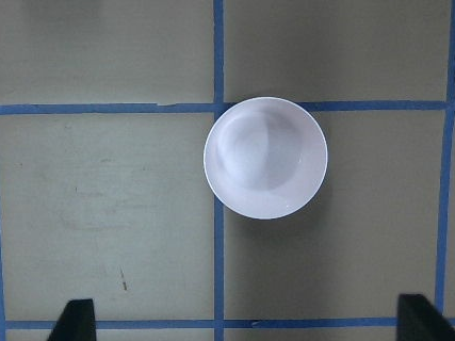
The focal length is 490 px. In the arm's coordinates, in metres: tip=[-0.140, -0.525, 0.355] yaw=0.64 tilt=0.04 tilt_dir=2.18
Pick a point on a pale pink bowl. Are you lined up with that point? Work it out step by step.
Pale pink bowl: pixel (265, 158)
Spot straight below the gripper: (218, 159)
Gap right in the image ~ 0.049 m
Gap up in the image ~ -0.001 m
Image right, in the arm's axes = (cos(yaw), sin(yaw)) = (cos(0.64), sin(0.64)) = (0.802, 0.597)
Image up, in the arm's axes = (-sin(yaw), cos(yaw)) = (-0.597, 0.802)
Move = gap right * image right + gap up * image up = 0.049 * (0.802, 0.597) + (-0.001) * (-0.597, 0.802) = (0.040, 0.028) m
New position = tip + move = (-0.140, -0.525) + (0.040, 0.028) = (-0.100, -0.497) m
Distance to move = sqrt(0.040**2 + 0.028**2) = 0.049 m
Lined up (within 0.02 m)? 0.049 >= 0.02, so no
